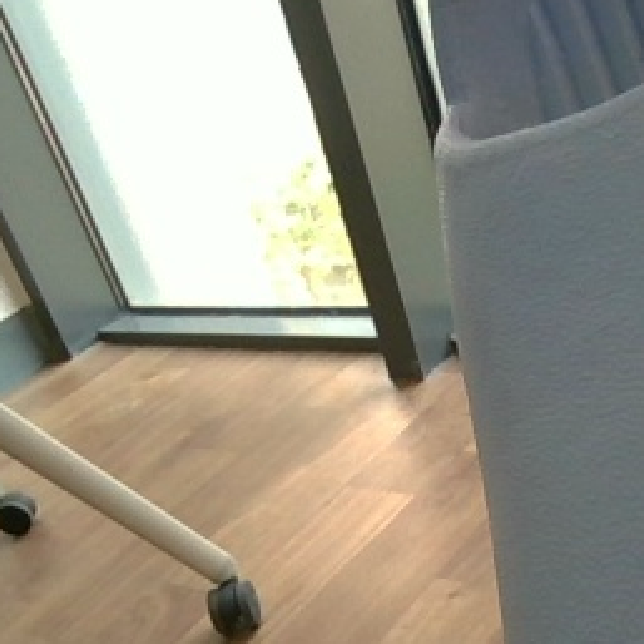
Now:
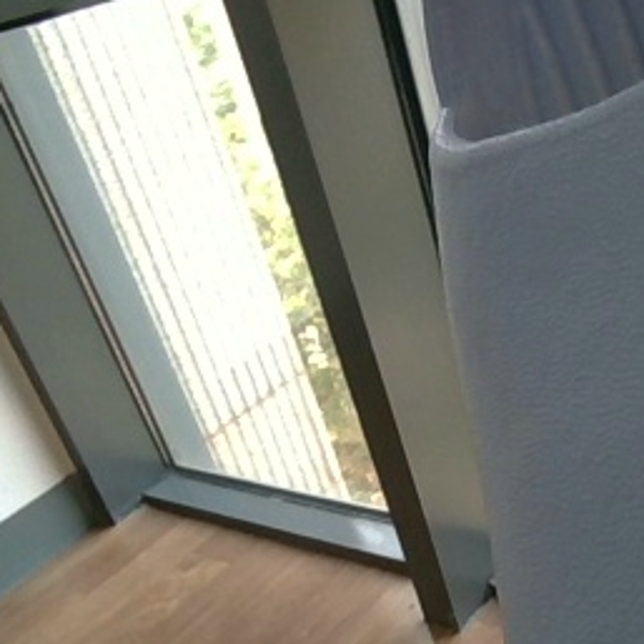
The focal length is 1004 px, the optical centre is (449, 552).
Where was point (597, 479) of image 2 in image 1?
moved
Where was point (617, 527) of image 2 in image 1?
moved
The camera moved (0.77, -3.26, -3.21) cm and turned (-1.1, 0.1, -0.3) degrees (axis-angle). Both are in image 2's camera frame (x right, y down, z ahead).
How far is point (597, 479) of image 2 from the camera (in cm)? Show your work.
Match in image 1: it moved, so can't triangulate
Depth ≈ 7.6 cm
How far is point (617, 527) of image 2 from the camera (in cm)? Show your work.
Match in image 1: it moved, so can't triangulate
Depth ≈ 7.5 cm
